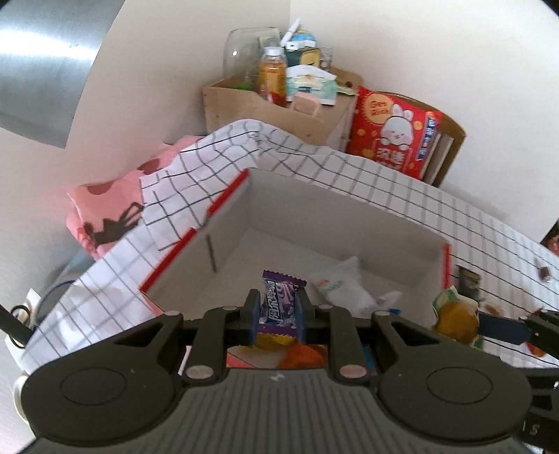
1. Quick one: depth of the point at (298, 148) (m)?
roughly 0.569 m
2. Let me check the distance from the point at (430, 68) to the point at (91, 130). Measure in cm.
roughly 113.0 cm
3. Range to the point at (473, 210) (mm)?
roughly 473 mm
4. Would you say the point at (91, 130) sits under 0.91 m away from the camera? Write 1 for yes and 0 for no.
1
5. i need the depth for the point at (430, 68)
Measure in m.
roughly 0.749 m
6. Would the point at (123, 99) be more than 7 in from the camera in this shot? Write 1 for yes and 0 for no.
1
